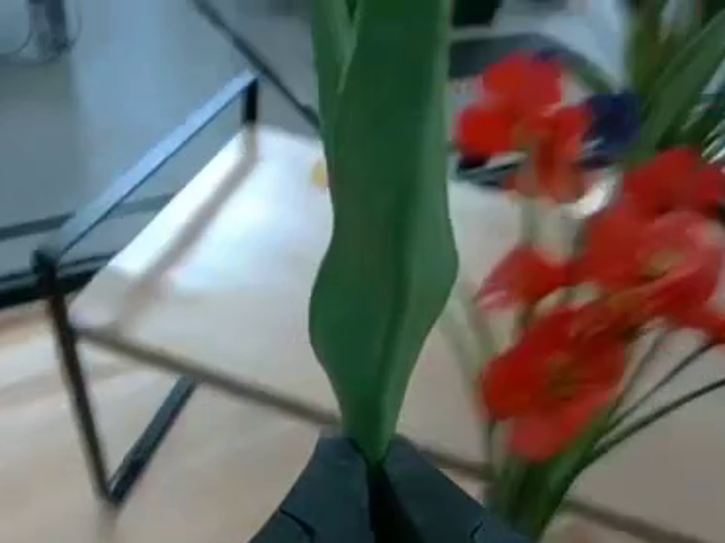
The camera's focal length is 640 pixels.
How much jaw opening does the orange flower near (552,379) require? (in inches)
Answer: 1.1 inches
